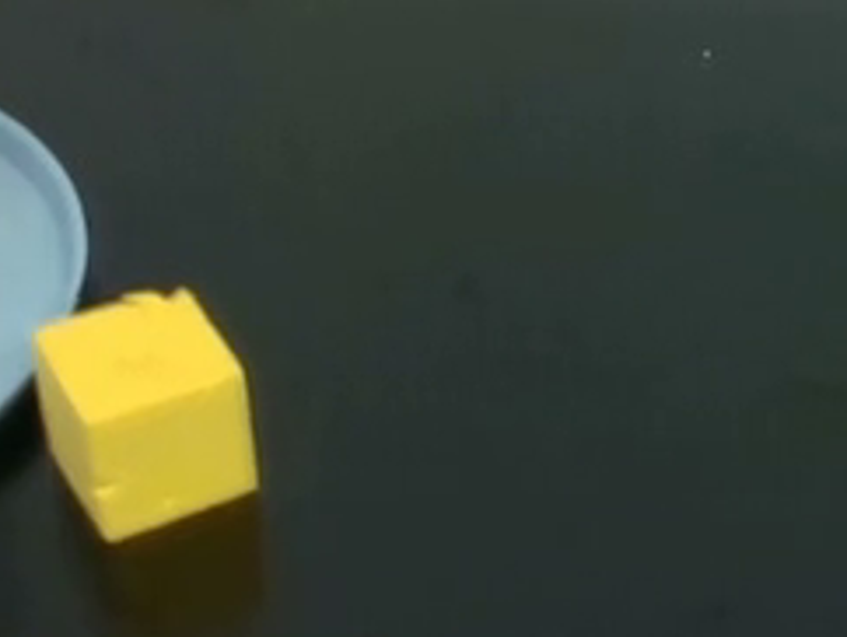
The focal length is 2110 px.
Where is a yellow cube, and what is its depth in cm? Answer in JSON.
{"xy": [145, 393], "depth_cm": 36.9}
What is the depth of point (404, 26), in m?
0.509
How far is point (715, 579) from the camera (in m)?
0.382
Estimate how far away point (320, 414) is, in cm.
40.5
